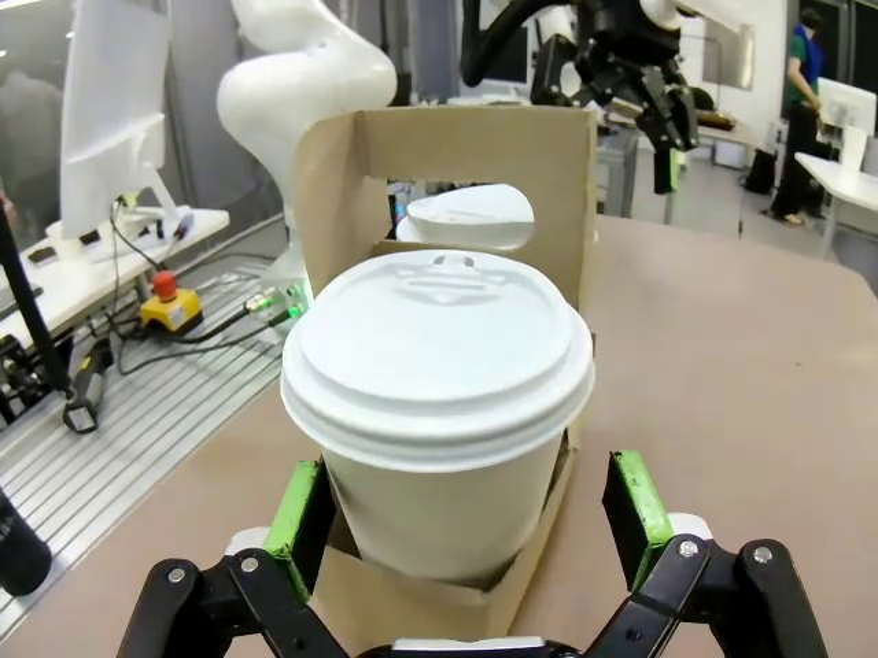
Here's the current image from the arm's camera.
[request] How wide is the lid near (434, 362) from the gripper's point of view? Report lengths in centimeters. No need to be exact. Number only.
[reply] 8
[request] The lid near (434, 362) — depth? Report lengths in centimeters. No need to be exact. Number only.
[reply] 11
